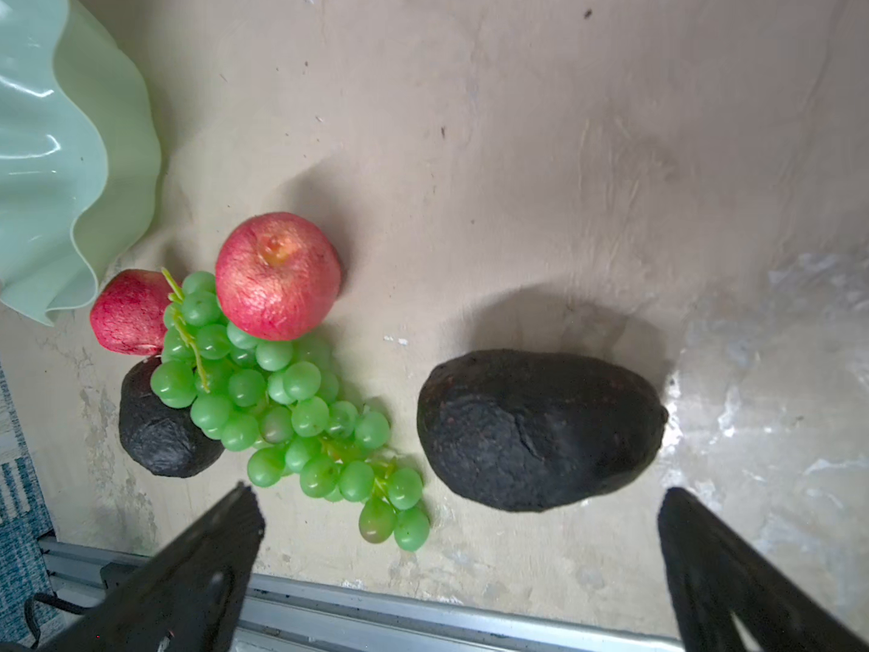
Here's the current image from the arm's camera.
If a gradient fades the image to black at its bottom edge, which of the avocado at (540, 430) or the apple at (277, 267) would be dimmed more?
The avocado.
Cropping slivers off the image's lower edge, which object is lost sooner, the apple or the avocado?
The avocado.
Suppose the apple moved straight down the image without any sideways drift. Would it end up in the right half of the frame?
No.
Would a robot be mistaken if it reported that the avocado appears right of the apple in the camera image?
No.
